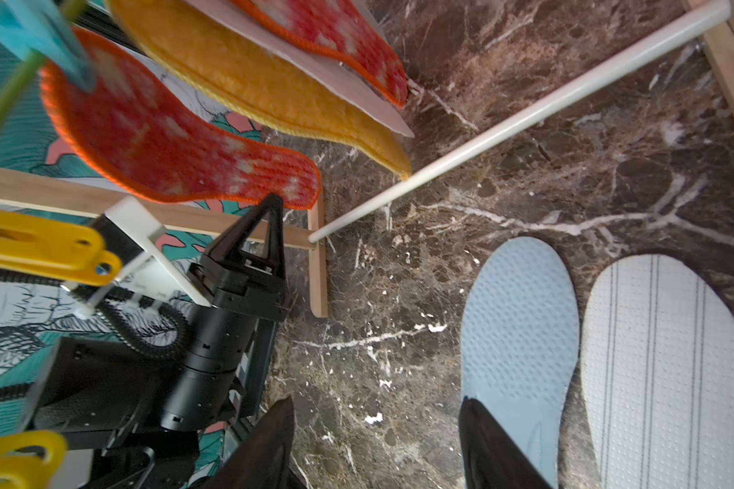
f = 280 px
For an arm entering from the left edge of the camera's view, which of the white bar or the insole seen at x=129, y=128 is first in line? the insole
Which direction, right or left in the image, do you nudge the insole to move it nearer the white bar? right
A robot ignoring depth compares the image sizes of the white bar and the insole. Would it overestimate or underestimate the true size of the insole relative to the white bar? overestimate
